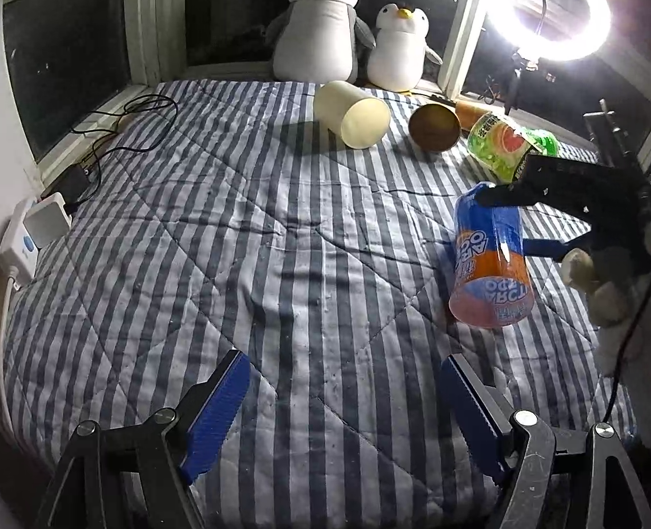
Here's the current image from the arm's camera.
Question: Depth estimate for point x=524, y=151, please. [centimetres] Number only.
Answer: 30.8

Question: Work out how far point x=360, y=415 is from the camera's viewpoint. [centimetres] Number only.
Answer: 17.3

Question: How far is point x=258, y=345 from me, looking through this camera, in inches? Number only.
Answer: 7.8

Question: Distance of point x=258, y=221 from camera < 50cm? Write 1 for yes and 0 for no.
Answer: 1

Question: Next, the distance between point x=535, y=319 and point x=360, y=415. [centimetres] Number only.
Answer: 18.2

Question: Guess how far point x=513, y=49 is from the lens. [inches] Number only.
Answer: 17.9

